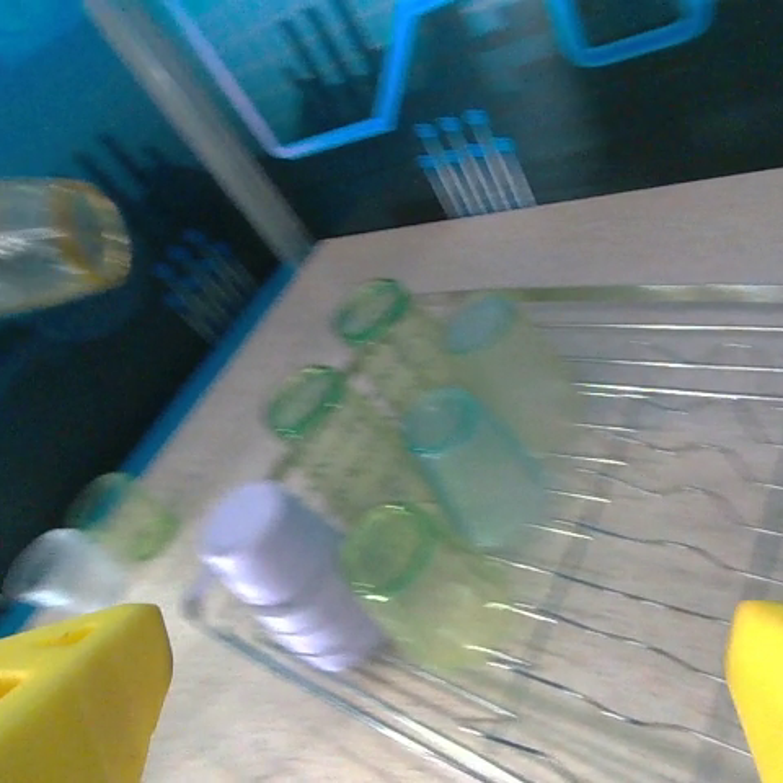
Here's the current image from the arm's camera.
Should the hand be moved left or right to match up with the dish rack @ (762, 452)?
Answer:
right
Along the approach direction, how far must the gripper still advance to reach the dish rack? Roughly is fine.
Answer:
30cm
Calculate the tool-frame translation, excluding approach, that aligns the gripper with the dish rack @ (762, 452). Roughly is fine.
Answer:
right: 22cm, then down: 15cm
